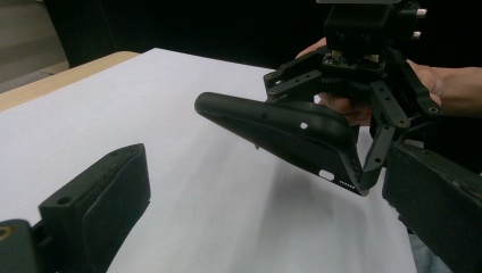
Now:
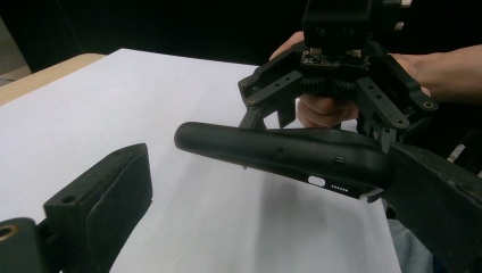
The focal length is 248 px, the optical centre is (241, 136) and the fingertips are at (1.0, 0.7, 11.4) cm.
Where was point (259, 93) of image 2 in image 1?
[280, 86]
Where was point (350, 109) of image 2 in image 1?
[368, 113]
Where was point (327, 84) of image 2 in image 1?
[344, 85]
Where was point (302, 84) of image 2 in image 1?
[321, 83]
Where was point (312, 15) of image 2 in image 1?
[333, 20]
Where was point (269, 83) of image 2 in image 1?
[290, 79]
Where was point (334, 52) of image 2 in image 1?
[353, 56]
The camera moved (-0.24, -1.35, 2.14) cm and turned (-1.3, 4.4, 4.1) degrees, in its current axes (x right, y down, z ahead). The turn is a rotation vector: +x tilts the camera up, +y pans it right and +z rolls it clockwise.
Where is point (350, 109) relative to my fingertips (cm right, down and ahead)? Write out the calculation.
In image 1: (368, 113)
Lens distortion: small
Without the rotation = (368, 113) rotated by (1.3, -4.4, -4.1) degrees = (343, 100)
Disparity in y = 100 − 109 = -9 px, too small to triangulate
Depth ≈ 22.0 cm
Right of the camera = (x − centre x) × depth ÷ focal length = (350 − 241) × 22.0 ÷ 248 = 9.7 cm
Down from the camera = (y − centre y) × depth ÷ focal length = (109 − 136) × 22.0 ÷ 248 = -2.4 cm
From the fingertips = (right, down, depth) − fingertips = (9.7, -2.4, 22.0) − (1.0, 0.7, 11.4) = (8.7, -3.1, 10.6) cm
If I closed now, would that point be between the fingertips? no
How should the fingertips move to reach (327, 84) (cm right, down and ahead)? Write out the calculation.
In image 1: (344, 85)
Lens distortion: small
Without the rotation = (344, 85) rotated by (1.3, -4.4, -4.1) degrees = (319, 74)
Disparity in y = 74 − 84 = -10 px
Pixels from centre = 74 − 136 = -62 px
Depth = (focal length × move down − pixels from centre × move ahead) ÷ disparity = (248 × (-1.35) − (-62) × 2.14) ÷ (-10) = (-334.8 − (-132.68)) ÷ (-10) = -202.12 ÷ (-10) = 20.2 cm
Right of the camera = (x − centre x) × depth ÷ focal length = (327 − 241) × 20.2 ÷ 248 = 7.0 cm
Down from the camera = (y − centre y) × depth ÷ focal length = (84 − 136) × 20.2 ÷ 248 = -4.2 cm
From the fingertips = (right, down, depth) − fingertips = (7.0, -4.2, 20.2) − (1.0, 0.7, 11.4) = (6.0, -4.9, 8.8) cm
If I closed now, would that point be between the fingertips? no
